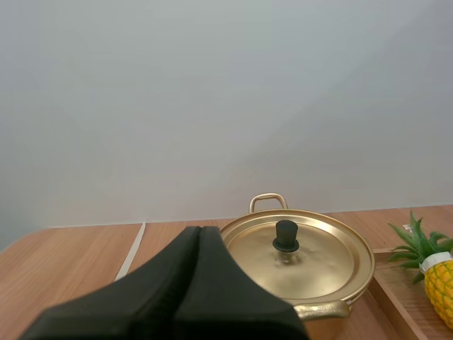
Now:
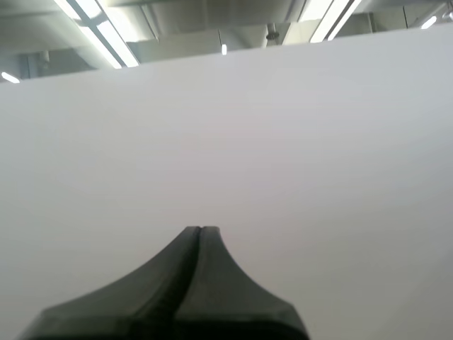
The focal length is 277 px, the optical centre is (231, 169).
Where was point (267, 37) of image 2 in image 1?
out of view
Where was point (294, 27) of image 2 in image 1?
out of view
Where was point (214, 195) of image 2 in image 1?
out of view
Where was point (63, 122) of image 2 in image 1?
out of view
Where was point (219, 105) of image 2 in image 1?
out of view
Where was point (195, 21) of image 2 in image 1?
out of view
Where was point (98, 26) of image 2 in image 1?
out of view
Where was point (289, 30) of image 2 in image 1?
out of view
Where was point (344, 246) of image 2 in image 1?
out of view
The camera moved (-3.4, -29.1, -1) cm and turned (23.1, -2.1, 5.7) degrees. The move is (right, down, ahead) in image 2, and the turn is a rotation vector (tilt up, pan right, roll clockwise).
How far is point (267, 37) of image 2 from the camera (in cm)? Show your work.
In image 1: out of view, so can't triangulate
Depth by eye ~ 285.9 cm
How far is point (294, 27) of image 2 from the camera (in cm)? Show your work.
In image 1: out of view, so can't triangulate
Depth by eye ~ 290.8 cm
